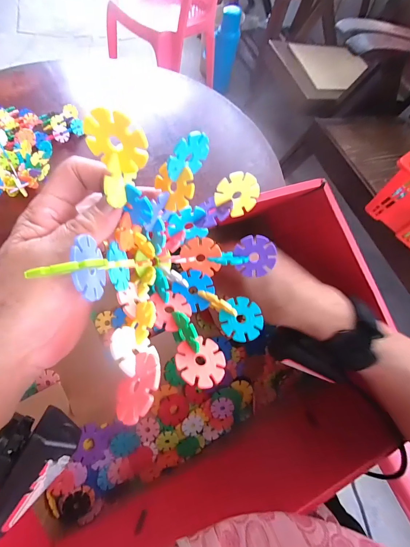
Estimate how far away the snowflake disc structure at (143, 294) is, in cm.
16.2
